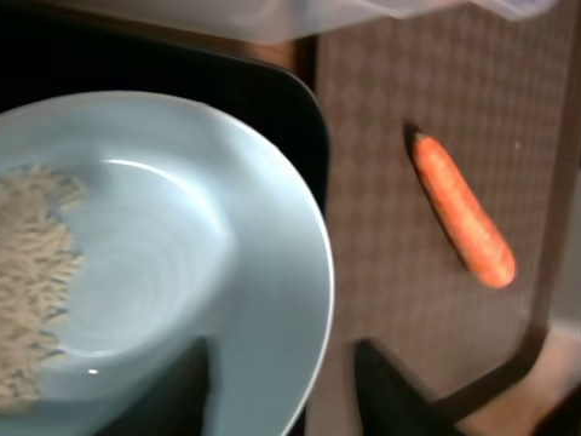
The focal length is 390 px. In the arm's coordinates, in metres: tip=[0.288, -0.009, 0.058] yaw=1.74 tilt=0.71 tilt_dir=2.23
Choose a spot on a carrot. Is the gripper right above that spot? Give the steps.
Carrot: at (481, 244)
Where the gripper would land: (179, 288)
Error right in the image ≈ 0.182 m
Error up in the image ≈ -0.002 m
Image right, in the arm's axes = (cos(yaw), sin(yaw)) = (cos(1.74), sin(1.74)) = (-0.168, 0.986)
Image up, in the arm's axes = (-sin(yaw), cos(yaw)) = (-0.986, -0.168)
Move = error right × image right + error up × image up = 0.182 × (-0.168, 0.986) + (-0.002) × (-0.986, -0.168) = (-0.029, 0.180) m
Target = tip + move = (0.288, -0.009) + (-0.029, 0.180) = (0.259, 0.171) m
Length of the move = √((-0.029)² + 0.180²) = 0.182 m
Lined up (within 0.02 m)? 0.182 ≥ 0.02, so no
